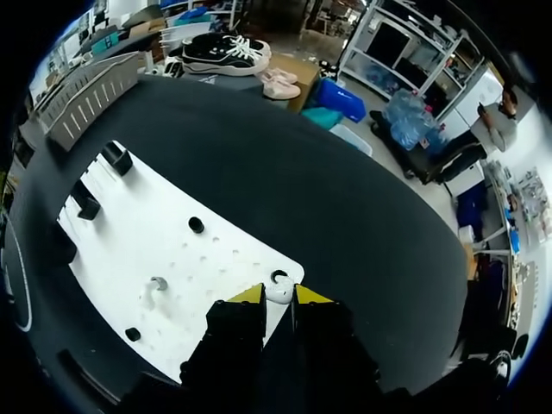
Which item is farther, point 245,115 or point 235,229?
point 245,115

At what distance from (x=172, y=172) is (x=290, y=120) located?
0.168m

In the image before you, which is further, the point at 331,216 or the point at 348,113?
the point at 348,113

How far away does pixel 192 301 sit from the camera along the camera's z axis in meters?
0.123

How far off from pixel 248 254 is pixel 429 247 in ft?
0.866

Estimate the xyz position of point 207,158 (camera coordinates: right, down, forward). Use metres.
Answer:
(-0.079, -0.063, 0.180)

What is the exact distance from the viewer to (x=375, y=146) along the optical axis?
4.891 ft

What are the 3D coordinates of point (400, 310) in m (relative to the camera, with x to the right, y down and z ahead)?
(0.145, 0.114, 0.162)

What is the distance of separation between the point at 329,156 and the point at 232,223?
0.146 metres

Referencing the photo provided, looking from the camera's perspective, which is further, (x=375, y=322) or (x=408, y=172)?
(x=408, y=172)

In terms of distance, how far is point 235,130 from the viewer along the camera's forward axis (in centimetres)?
20.2

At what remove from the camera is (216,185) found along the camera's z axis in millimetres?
171

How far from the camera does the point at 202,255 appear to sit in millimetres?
139

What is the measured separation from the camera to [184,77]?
0.410 m

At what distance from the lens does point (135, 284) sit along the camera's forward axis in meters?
0.114

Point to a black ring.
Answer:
(279,277)

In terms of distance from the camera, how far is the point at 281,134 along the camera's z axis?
0.214 meters

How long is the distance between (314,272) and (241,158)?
14.0 cm
